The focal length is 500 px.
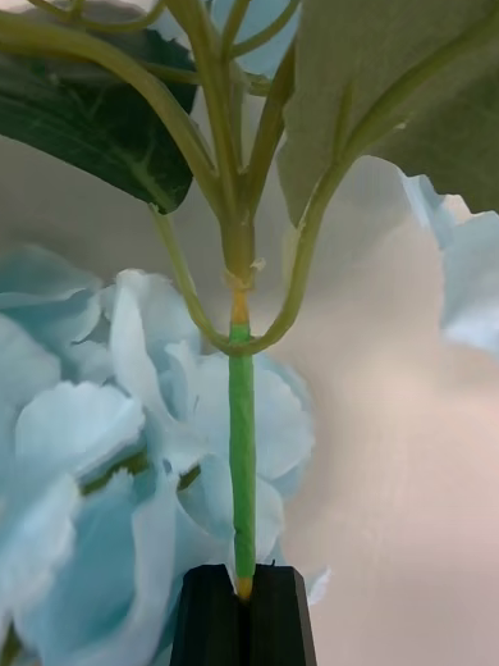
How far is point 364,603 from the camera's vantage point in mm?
173

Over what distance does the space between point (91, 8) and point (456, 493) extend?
18.5cm

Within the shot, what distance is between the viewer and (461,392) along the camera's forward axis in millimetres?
162

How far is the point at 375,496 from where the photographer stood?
0.166 m

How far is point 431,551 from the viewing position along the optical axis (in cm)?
17.1

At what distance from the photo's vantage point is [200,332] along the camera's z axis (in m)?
0.144

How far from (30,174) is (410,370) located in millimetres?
129

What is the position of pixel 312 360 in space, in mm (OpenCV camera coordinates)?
(20, 9, 157)

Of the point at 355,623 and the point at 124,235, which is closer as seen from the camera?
the point at 124,235

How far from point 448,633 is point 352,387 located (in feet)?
0.322

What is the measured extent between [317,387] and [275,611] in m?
0.078

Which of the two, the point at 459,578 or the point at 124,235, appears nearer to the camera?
the point at 124,235

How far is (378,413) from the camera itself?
0.161 m

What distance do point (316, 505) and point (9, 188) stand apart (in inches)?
5.37

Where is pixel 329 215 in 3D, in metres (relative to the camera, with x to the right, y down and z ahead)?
(0.024, -0.035, 0.150)

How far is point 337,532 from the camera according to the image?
168 millimetres

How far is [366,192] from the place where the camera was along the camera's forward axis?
150 millimetres

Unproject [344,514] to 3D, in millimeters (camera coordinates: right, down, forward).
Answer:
(32, 60, 167)

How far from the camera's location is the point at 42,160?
143mm

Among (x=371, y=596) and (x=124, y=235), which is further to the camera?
(x=371, y=596)

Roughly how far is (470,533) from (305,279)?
10.4cm
